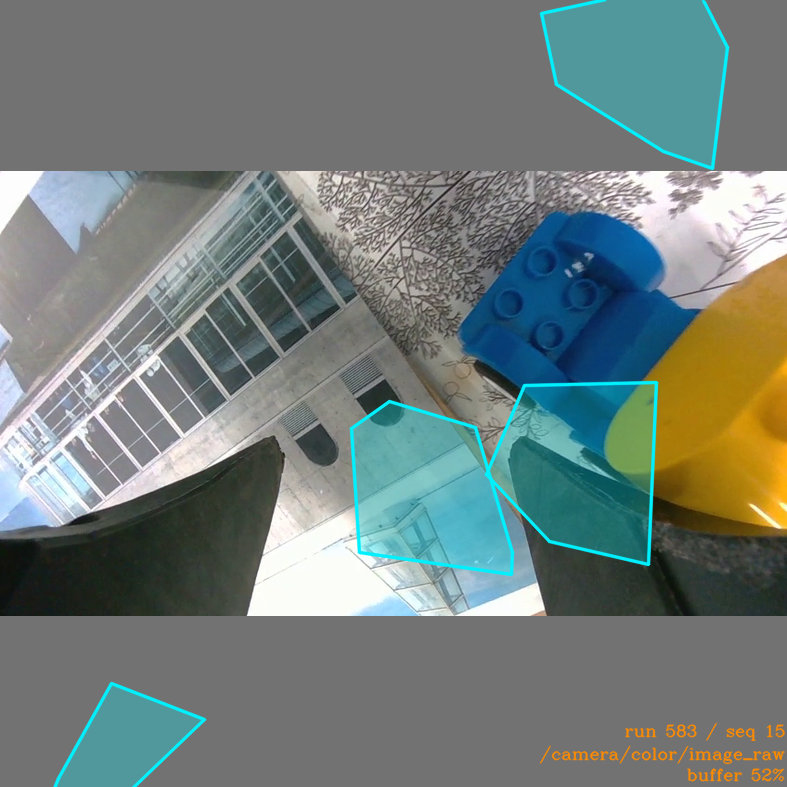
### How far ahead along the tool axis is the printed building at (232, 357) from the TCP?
4.5 cm

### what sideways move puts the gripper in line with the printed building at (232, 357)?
7.2 cm to the left

